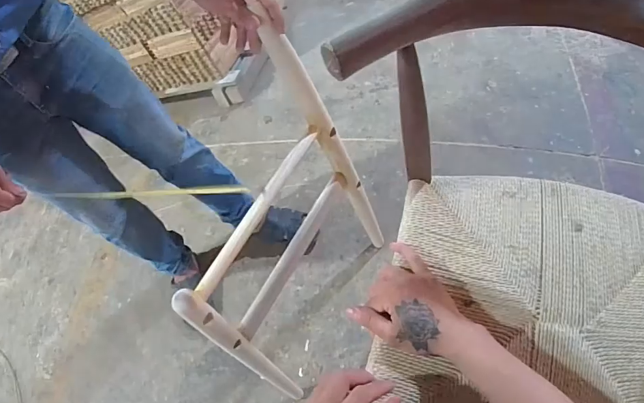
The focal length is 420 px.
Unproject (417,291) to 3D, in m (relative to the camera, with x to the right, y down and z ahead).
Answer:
(0.107, 0.097, 0.451)

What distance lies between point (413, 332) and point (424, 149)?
0.814 feet

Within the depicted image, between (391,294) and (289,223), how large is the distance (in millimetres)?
708

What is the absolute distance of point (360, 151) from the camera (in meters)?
1.243

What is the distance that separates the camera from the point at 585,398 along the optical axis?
14.96 inches

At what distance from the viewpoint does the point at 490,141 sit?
1210 mm

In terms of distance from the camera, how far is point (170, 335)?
3.599 feet

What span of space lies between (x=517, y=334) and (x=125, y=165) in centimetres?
196.6

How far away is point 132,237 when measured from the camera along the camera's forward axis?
0.926m

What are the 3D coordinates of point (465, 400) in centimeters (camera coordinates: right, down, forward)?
(17.0, 21.7, 41.7)

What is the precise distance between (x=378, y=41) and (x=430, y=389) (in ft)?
1.209

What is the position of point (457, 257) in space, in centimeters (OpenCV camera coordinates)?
(17.6, 6.7, 51.9)

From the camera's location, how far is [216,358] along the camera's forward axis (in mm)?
1014

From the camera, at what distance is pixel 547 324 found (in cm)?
45.3

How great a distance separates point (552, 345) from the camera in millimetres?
436

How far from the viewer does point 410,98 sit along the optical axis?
1.552 ft
